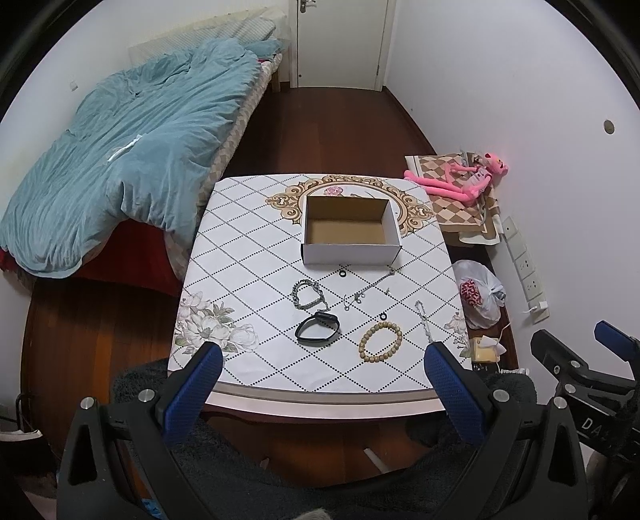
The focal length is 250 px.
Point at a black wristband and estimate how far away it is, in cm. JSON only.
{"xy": [330, 320], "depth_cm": 41.3}
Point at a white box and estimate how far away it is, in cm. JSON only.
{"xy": [343, 230], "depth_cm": 53.5}
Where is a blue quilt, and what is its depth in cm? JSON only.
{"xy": [181, 100], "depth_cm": 66.2}
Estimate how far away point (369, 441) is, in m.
0.69
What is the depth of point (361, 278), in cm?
48.3
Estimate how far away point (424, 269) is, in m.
0.50
